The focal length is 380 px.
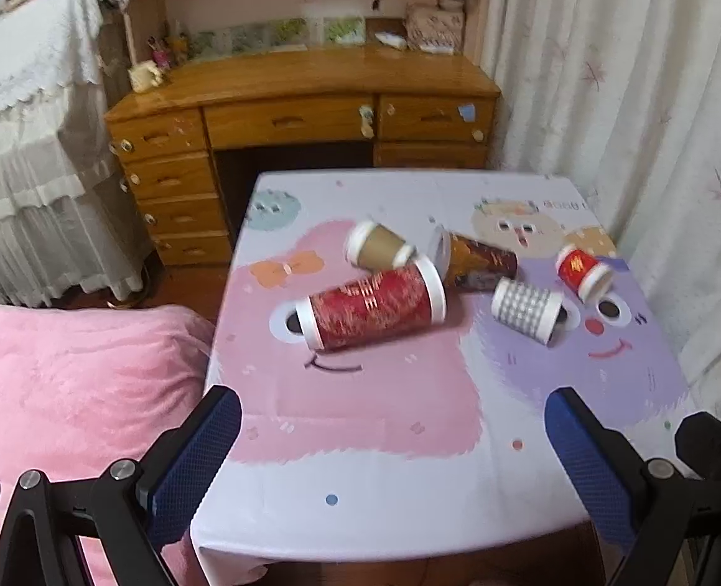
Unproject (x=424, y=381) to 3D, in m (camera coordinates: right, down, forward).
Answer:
(0.085, 0.120, 0.508)

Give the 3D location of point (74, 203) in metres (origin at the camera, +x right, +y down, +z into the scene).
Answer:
(-1.240, -0.367, 1.281)

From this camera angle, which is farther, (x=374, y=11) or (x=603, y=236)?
(x=374, y=11)

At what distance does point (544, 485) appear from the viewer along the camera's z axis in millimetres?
396

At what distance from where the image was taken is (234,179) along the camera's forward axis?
1612mm

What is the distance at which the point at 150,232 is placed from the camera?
5.368 feet

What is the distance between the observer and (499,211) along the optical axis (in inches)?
30.18

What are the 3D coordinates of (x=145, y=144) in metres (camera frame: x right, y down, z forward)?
(-0.892, -0.587, 1.307)

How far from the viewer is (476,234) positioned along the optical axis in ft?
2.340

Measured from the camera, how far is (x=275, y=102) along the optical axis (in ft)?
4.161

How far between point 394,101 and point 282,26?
94.8 cm

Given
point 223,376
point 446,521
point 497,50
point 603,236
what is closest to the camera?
point 446,521

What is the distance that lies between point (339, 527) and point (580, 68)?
1.074 meters

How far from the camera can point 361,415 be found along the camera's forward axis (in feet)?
1.562

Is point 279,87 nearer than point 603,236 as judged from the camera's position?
No

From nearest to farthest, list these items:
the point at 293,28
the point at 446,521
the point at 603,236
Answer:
1. the point at 446,521
2. the point at 603,236
3. the point at 293,28

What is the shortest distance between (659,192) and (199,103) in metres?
1.461

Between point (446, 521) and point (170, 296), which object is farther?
point (170, 296)

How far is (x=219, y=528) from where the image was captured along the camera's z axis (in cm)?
36.9

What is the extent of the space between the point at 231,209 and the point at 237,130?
0.405 metres

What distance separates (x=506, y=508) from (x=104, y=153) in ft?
5.984

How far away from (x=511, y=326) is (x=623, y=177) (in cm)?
48.3

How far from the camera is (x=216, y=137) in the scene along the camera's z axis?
1346 millimetres
